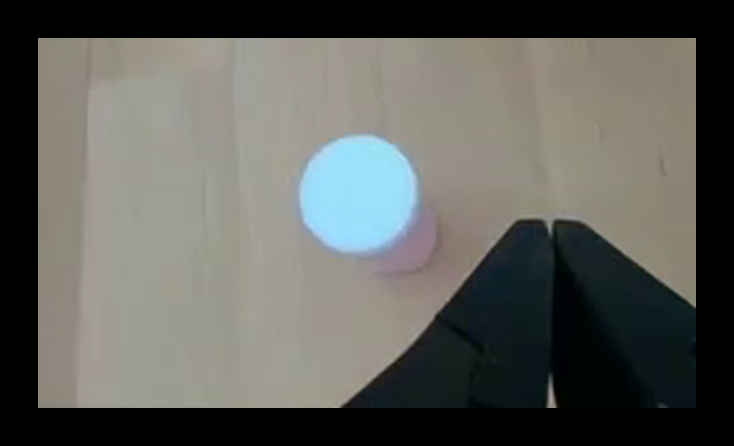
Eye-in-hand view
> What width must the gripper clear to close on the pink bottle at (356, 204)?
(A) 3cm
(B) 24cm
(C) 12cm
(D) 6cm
A
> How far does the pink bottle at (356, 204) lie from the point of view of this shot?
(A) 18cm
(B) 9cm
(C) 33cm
A
